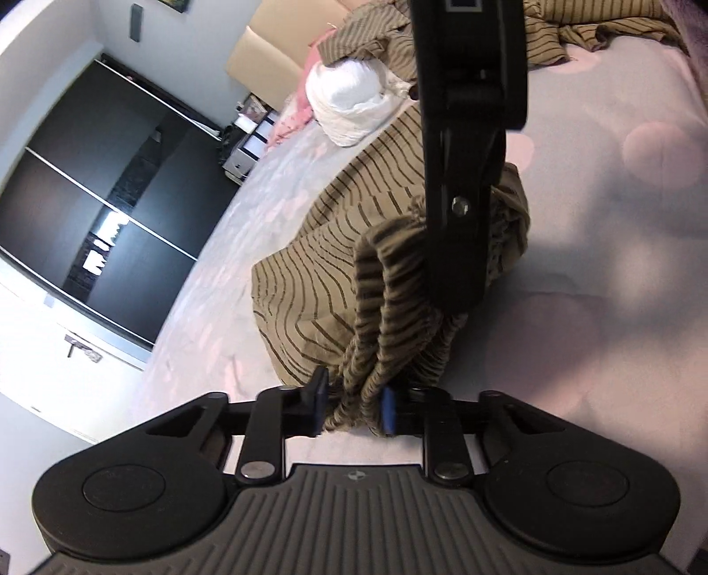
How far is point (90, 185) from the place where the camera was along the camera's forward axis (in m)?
1.70

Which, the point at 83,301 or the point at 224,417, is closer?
the point at 224,417

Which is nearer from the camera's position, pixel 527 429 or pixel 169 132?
pixel 527 429

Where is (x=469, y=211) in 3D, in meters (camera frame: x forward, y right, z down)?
(0.077, 0.028, -0.021)

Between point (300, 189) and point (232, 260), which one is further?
point (232, 260)

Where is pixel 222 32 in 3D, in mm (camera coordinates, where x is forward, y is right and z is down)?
(1240, -721, -1404)

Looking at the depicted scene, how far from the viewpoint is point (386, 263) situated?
0.312 feet

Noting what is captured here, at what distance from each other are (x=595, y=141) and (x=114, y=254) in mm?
2584

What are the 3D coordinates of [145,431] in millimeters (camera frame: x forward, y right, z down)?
(66, -53, 34)

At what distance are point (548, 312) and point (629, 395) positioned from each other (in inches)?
2.65

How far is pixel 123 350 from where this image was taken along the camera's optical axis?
1922 millimetres

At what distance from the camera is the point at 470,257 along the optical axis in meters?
0.09

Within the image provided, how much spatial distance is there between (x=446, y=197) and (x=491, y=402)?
2.37 inches

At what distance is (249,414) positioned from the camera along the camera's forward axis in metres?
0.09

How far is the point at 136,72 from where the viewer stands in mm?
1728

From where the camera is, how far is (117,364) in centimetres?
189.4

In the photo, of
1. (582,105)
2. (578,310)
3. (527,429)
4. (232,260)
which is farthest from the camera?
(232,260)

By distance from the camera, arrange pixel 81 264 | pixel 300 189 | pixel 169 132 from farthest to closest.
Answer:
1. pixel 169 132
2. pixel 81 264
3. pixel 300 189

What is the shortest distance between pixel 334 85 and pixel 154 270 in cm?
217.6

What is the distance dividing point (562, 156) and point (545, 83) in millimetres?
126

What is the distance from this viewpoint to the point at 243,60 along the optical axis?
51.85 inches

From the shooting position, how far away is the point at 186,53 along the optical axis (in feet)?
4.80

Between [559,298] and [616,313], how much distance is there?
36 mm
